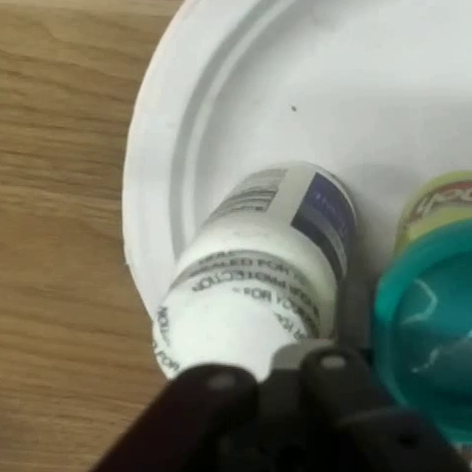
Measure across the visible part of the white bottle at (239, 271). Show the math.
Actual size ≈ 4.3 cm
Opposite edges: (178, 258), (340, 294)
Apparent size = √((340 - 178)² + (294 - 258)²) = 166 px
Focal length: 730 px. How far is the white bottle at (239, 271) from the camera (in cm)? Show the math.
Distance = focal length · actual size / apparent size = 730 · 4.3 / 166 = 18.9 cm
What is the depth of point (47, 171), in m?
0.26
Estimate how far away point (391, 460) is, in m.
0.09
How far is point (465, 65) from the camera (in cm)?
22.5
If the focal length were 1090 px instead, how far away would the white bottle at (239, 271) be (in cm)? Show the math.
Distance = focal length · actual size / apparent size = 1090 · 4.3 / 166 = 28.2 cm
